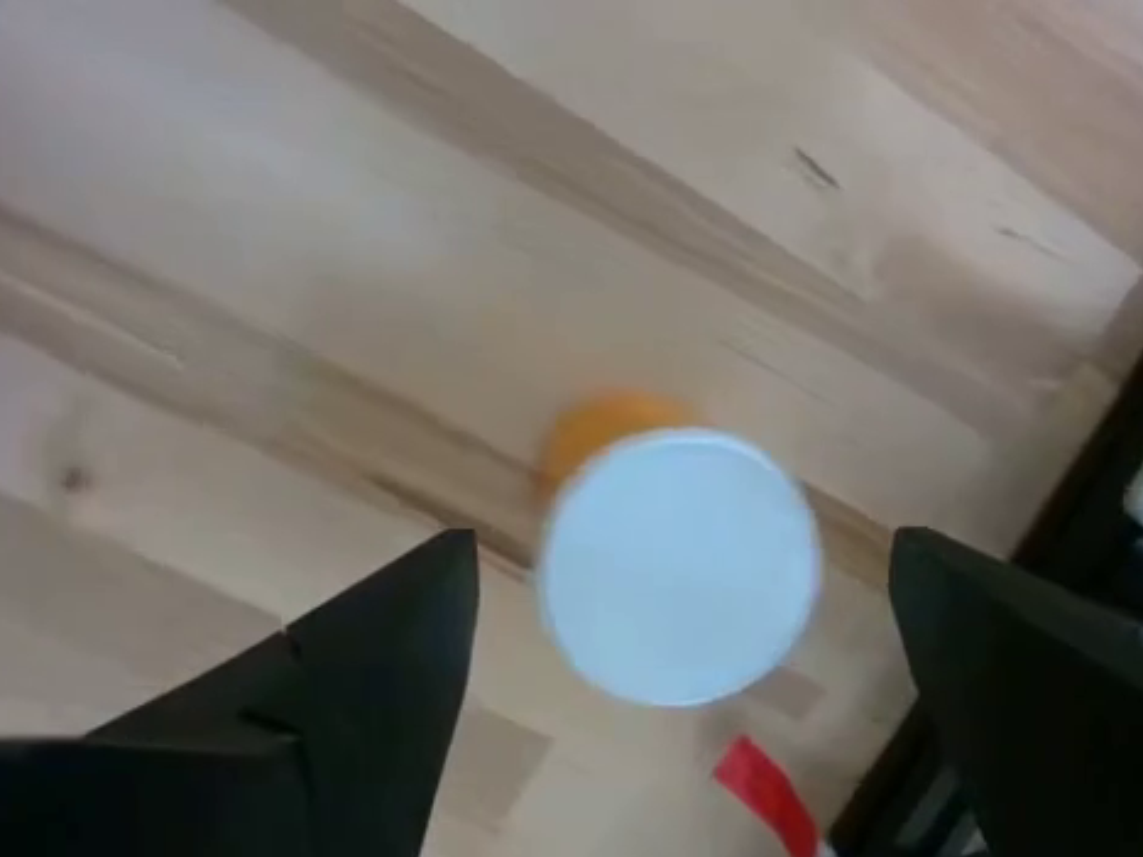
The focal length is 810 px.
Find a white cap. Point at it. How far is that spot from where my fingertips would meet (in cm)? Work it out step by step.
Where the fingertips would meet: pixel (700, 579), depth ≈ 10.9 cm
White cap: pixel (679, 549), depth ≈ 12.2 cm
Forward = object depth - fingertip depth = 12.2 - 10.9 = 1.3 cm
Right of the fingertips ≈ -0.2 cm
Down from the fingertips ≈ -0.2 cm
Straight-line distance = √(forward² + right² + down²) = √(1.3² + (-0.2)² + (-0.2)²) = 1.3 cm
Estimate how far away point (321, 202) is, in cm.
17.0
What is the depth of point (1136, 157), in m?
0.183
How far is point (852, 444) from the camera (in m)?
0.192
